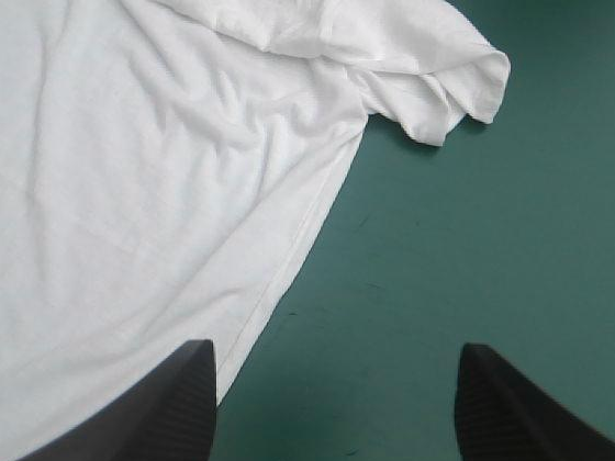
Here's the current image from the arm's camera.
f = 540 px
What two moves in the plane normal to the approach direction would put the TCP in line with the white cloth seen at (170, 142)? I need it in meters. Answer in JSON. Use signs: + is right and down.
Answer: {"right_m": -0.111, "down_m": -0.004}
0.6 meters forward along the gripper axis — would that still leave it short of the white cloth? Answer in JSON.
Answer: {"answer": false}
